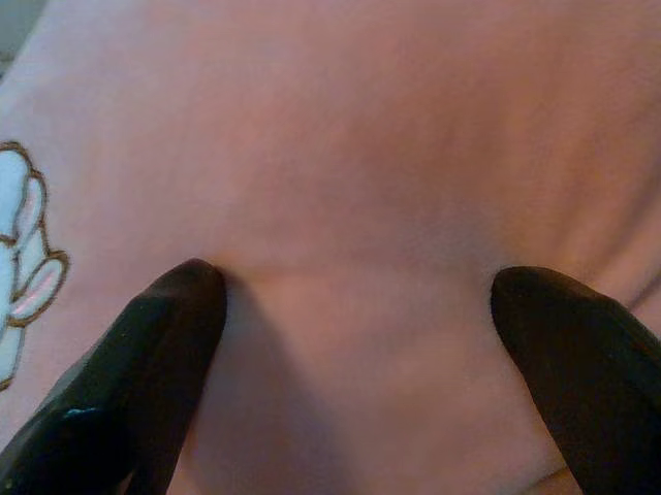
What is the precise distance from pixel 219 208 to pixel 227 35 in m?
0.042

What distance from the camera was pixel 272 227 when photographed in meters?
0.101

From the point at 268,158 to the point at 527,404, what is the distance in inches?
3.21

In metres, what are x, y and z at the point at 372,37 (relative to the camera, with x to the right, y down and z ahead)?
(0.009, -0.045, 0.090)

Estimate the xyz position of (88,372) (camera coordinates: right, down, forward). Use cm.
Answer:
(-3.5, 1.8, 6.1)

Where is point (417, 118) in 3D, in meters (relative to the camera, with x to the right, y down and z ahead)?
(0.019, -0.029, 0.093)

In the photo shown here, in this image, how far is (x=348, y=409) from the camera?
9.6cm

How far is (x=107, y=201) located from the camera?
4.49 inches

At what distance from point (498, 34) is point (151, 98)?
0.280 ft

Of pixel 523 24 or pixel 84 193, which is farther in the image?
pixel 84 193

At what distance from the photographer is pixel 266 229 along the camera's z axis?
0.101 meters

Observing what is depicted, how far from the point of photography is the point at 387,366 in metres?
0.097

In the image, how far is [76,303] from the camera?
0.356 feet

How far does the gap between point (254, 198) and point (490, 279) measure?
0.061 m

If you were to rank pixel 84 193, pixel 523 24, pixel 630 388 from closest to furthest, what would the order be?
pixel 630 388, pixel 523 24, pixel 84 193

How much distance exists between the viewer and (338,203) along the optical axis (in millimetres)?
102

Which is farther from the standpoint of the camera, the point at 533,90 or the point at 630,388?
the point at 533,90

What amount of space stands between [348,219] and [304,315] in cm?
2.5

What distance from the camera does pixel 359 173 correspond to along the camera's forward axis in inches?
3.90

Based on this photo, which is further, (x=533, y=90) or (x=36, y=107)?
(x=36, y=107)

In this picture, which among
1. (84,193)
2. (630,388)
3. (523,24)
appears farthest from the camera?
(84,193)

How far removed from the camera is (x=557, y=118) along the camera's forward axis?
0.093 m

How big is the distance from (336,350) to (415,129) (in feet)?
0.176
